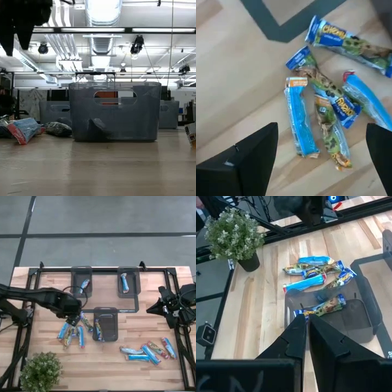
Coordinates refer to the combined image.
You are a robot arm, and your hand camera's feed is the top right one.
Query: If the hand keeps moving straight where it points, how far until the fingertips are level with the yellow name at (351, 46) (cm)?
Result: 15.0 cm ahead.
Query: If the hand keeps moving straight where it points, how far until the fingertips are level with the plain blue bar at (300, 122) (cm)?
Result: 13.5 cm ahead.
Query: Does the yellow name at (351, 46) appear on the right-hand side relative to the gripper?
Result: Yes.
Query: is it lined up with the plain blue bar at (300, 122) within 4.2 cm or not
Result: No.
